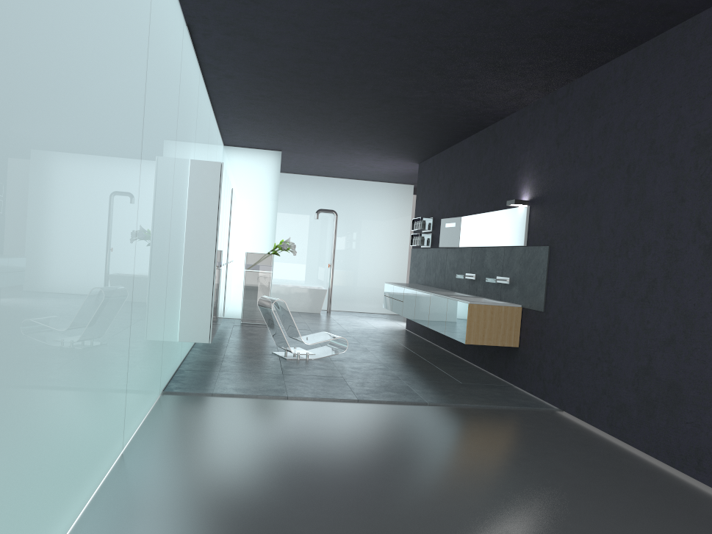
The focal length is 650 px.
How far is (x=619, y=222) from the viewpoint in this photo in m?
6.47

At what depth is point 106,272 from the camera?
3839 mm

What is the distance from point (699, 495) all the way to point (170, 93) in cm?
543

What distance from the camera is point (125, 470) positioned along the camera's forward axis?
14.3ft

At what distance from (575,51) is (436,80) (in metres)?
1.86

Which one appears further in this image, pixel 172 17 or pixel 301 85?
pixel 301 85

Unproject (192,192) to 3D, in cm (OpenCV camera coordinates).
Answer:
(-198, -90, 788)

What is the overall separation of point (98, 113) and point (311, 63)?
15.4 feet

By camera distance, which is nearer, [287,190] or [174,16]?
[174,16]

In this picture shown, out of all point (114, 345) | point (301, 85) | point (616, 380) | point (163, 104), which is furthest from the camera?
point (301, 85)

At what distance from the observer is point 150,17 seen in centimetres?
471

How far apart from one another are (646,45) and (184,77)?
4592mm

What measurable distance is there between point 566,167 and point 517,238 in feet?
4.67

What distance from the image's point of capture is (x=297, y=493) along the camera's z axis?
13.7ft

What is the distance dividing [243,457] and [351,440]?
1.06 metres

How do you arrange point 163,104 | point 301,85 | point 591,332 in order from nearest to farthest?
point 163,104
point 591,332
point 301,85

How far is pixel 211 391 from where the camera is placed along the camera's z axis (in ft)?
22.7

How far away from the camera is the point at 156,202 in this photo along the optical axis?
5560 mm

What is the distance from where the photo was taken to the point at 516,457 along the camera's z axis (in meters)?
5.38

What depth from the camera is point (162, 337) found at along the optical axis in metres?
6.45

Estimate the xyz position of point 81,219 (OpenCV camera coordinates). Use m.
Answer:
(-1.36, -0.24, 3.22)

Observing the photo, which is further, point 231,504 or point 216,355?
point 216,355

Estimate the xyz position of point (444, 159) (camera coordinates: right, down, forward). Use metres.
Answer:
(1.74, -2.11, 12.81)
